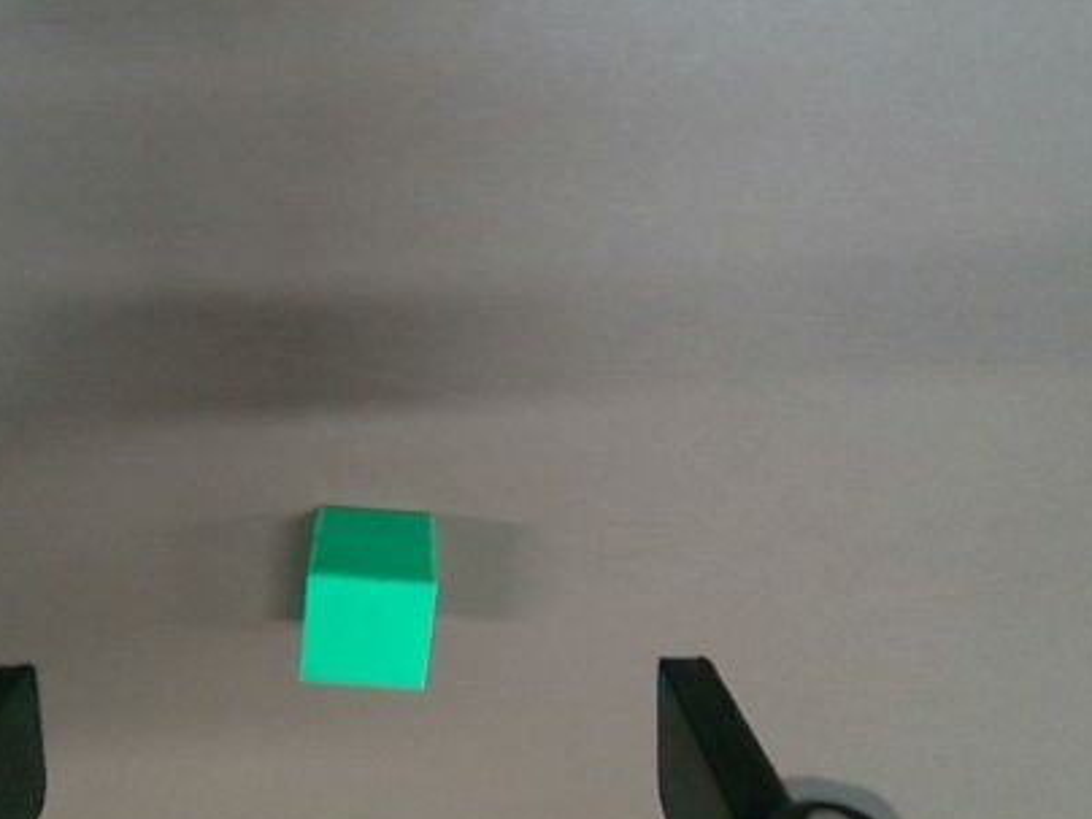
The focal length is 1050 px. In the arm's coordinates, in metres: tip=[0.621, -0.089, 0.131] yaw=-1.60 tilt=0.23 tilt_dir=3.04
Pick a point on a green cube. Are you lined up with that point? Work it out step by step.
Green cube: pixel (374, 555)
Going straight down, the gripper lands at: (384, 339)
Offset right in the image: about -0.002 m
Offset up in the image: about -0.057 m
Image right, in the arm's axes = (cos(yaw), sin(yaw)) = (cos(-1.60), sin(-1.60)) = (-0.029, -1.000)
Image up, in the arm's axes = (-sin(yaw), cos(yaw)) = (1.000, -0.029)
Move = offset right * image right + offset up * image up = -0.002 * (-0.029, -1.000) + (-0.057) * (1.000, -0.029) = (-0.057, 0.004) m
New position = tip + move = (0.621, -0.089) + (-0.057, 0.004) = (0.564, -0.085) m
Length of the move = sqrt((-0.057)^2 + 0.004^2) = 0.057 m
Lined up (within 0.02 m)? 0.057 >= 0.02, so no
